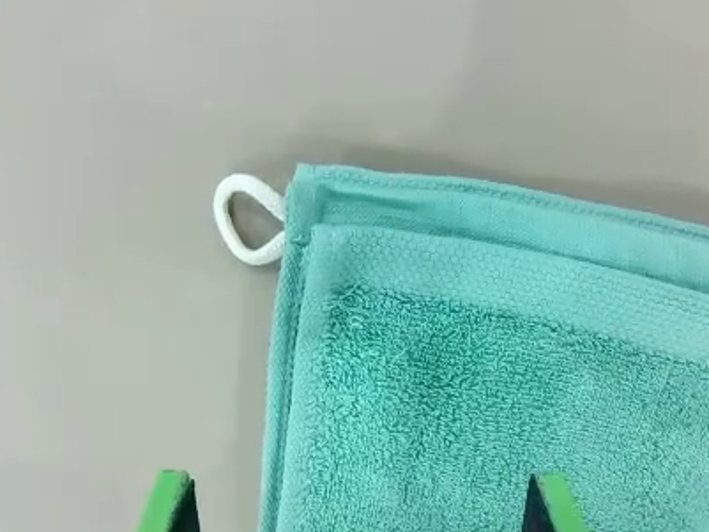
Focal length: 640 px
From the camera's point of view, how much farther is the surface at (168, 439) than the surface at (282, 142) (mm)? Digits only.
36
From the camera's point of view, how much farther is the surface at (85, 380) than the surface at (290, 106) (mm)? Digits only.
38
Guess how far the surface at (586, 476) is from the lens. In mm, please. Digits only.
179
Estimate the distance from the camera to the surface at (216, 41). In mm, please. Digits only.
188
